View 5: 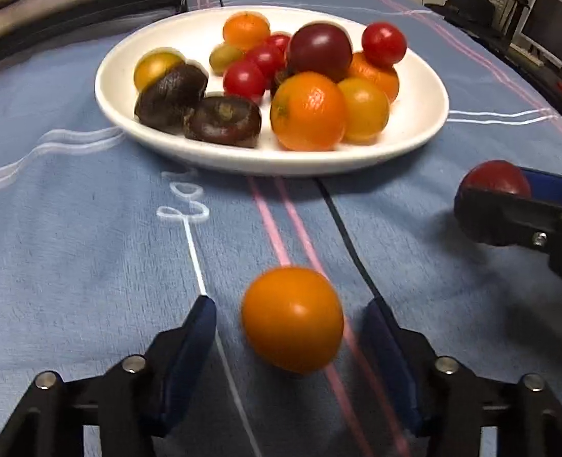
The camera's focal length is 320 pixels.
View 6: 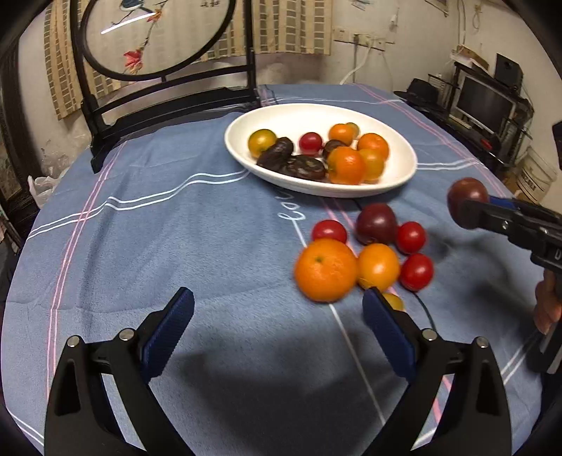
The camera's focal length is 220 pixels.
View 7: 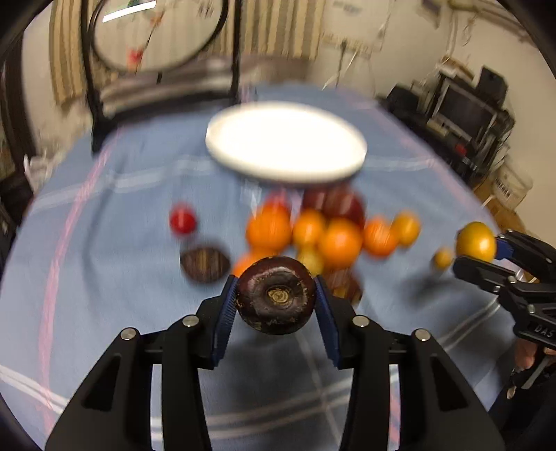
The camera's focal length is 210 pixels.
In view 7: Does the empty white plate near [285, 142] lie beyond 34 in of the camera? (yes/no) no
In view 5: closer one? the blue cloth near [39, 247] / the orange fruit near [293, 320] orange fruit
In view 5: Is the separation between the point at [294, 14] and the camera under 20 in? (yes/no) yes
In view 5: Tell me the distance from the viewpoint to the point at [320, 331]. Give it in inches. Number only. 3.7
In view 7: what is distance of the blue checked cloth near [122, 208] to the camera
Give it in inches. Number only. 8.9
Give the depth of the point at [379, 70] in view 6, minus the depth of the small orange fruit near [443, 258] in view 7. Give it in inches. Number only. 27.8
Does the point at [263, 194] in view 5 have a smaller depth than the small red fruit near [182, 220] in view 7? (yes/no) yes
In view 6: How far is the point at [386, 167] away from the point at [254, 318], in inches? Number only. 9.6
